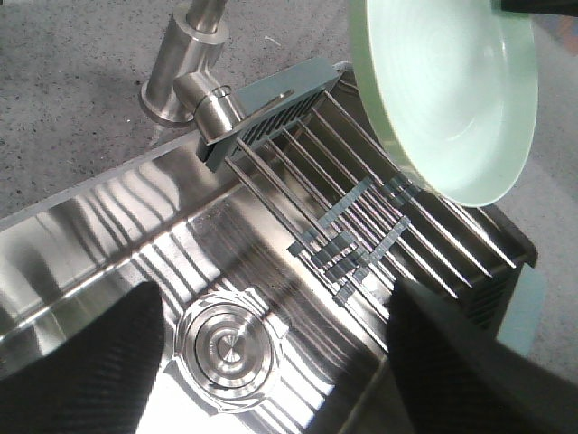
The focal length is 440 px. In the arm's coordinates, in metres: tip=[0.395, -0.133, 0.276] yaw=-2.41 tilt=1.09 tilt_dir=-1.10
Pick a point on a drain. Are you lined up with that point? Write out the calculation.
Drain: pixel (228, 347)
Where the gripper would land if lowered straight down: below the picture
Offset right in the picture ≈ 0.142 m
Offset up in the picture ≈ 0.134 m
Picture right, in the arm's axes = (cos(yaw), sin(yaw)) = (cos(-2.41), sin(-2.41)) = (-0.744, -0.668)
Picture up, in the arm's axes = (-sin(yaw), cos(yaw)) = (0.668, -0.744)
Move = offset right × picture right + offset up × picture up = 0.142 × (-0.744, -0.668) + 0.134 × (0.668, -0.744) = (-0.016, -0.195) m
New position = tip + move = (0.395, -0.133) + (-0.016, -0.195) = (0.379, -0.328) m
Distance to move = √((-0.016)² + (-0.195)²) = 0.196 m
Lined up (within 0.02 m)? 0.196 ≥ 0.02, so no
